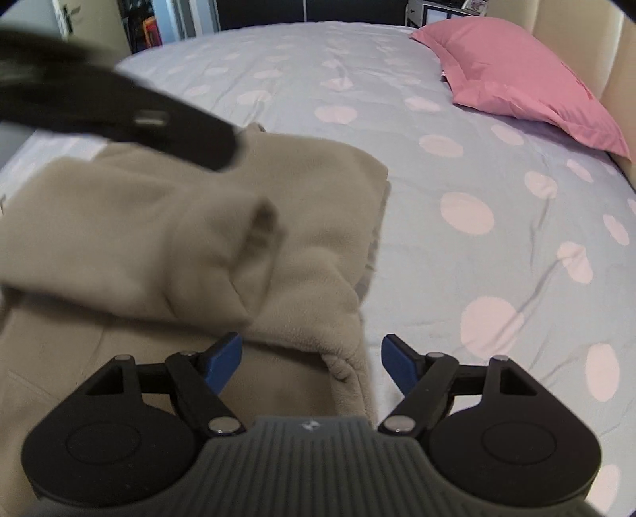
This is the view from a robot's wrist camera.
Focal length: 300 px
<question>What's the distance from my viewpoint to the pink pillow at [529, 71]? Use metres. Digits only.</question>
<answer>0.411</answer>
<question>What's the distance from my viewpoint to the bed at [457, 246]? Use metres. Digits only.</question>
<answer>0.289</answer>
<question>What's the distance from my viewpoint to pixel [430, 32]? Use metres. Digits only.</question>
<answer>0.724</answer>
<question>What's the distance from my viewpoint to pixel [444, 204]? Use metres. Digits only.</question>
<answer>0.324</answer>
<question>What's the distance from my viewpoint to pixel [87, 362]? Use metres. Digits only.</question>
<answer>0.213</answer>
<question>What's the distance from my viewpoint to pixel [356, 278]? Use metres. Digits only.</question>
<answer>0.236</answer>
